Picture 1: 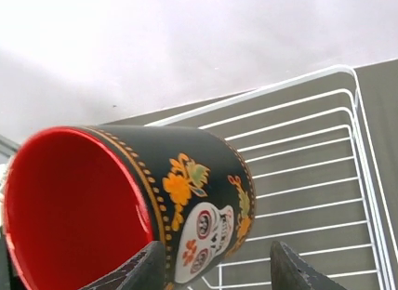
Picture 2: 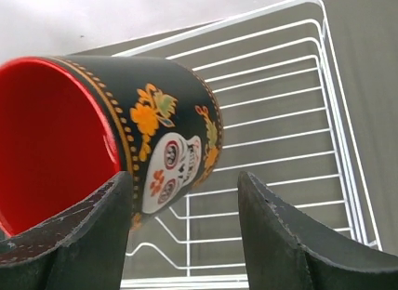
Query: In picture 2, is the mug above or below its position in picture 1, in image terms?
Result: above
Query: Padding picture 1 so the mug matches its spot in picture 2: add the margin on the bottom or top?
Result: bottom
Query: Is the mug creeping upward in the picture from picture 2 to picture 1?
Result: no
